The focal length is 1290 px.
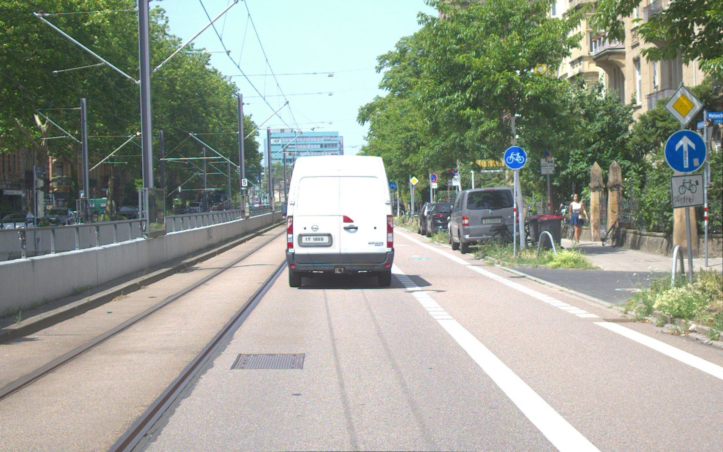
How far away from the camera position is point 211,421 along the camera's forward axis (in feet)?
30.2

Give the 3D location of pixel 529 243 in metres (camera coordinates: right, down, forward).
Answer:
(4.68, 0.61, 35.51)

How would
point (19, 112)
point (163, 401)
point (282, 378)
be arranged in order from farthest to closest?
1. point (19, 112)
2. point (282, 378)
3. point (163, 401)

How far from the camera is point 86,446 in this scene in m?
8.15

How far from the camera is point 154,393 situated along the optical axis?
10.6 meters

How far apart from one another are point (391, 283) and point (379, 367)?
12.2 metres

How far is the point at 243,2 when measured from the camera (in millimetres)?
31514

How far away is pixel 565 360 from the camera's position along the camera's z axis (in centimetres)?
1288

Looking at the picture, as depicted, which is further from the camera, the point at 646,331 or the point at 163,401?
the point at 646,331

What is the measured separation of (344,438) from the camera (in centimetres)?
856

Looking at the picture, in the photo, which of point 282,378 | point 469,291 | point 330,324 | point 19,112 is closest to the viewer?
point 282,378

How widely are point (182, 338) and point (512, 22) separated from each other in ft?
71.1

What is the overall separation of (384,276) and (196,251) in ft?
47.9

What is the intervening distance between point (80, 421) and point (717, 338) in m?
7.86

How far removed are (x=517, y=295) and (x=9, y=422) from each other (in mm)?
14016

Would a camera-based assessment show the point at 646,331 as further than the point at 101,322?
No

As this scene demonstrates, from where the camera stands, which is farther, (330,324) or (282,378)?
(330,324)

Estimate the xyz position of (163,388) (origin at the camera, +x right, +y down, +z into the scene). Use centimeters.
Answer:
(-164, 140, 1085)

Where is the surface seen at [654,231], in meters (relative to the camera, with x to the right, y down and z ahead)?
(8.15, 0.29, 35.65)

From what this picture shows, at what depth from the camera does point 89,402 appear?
10051mm

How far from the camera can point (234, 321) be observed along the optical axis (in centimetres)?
1734

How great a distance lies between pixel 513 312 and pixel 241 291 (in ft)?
20.5

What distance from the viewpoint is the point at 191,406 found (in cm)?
993
